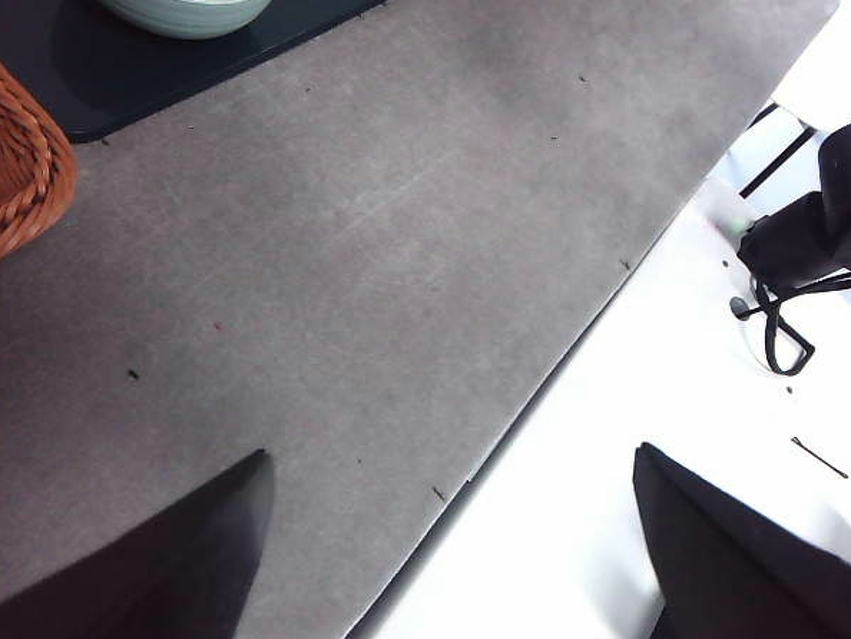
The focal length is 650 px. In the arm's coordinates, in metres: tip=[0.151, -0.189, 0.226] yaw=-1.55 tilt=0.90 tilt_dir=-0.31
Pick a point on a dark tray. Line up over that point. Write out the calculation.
Dark tray: pixel (99, 72)
Going straight down, the gripper lands at: (282, 571)
Offset right in the picture ≈ -0.124 m
Offset up in the picture ≈ 0.233 m
Picture right, in the arm's axes = (cos(yaw), sin(yaw)) = (cos(-1.55), sin(-1.55)) = (0.021, -1.000)
Picture up, in the arm's axes = (-sin(yaw), cos(yaw)) = (1.000, 0.021)
Move = offset right * picture right + offset up * picture up = -0.124 * (0.021, -1.000) + 0.233 * (1.000, 0.021) = (0.230, 0.129) m
New position = tip + move = (0.151, -0.189) + (0.230, 0.129) = (0.381, -0.060) m
Length of the move = sqrt(0.230^2 + 0.129^2) = 0.264 m
Lined up already (within 0.02 m)? 0.264 >= 0.02, so no
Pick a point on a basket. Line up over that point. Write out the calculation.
Basket: pixel (30, 154)
Going straight down, the gripper lands at: (282, 571)
Offset right in the picture ≈ -0.125 m
Offset up in the picture ≈ 0.140 m
Picture right, in the arm's axes = (cos(yaw), sin(yaw)) = (cos(-1.55), sin(-1.55)) = (0.021, -1.000)
Picture up, in the arm's axes = (-sin(yaw), cos(yaw)) = (1.000, 0.021)
Move = offset right * picture right + offset up * picture up = -0.125 * (0.021, -1.000) + 0.140 * (1.000, 0.021) = (0.137, 0.128) m
New position = tip + move = (0.151, -0.189) + (0.137, 0.128) = (0.288, -0.061) m
Length of the move = sqrt(0.137^2 + 0.128^2) = 0.187 m
Lined up already (within 0.02 m)? 0.187 >= 0.02, so no
